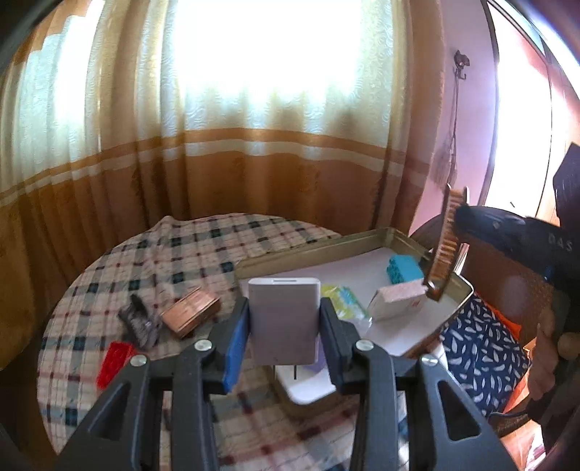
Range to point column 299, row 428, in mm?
152mm.

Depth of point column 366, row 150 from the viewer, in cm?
50.8cm.

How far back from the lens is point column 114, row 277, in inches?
11.3in.

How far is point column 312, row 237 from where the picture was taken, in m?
0.423m.

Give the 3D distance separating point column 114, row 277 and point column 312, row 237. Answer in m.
0.369m.

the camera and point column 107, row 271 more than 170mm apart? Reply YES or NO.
YES.

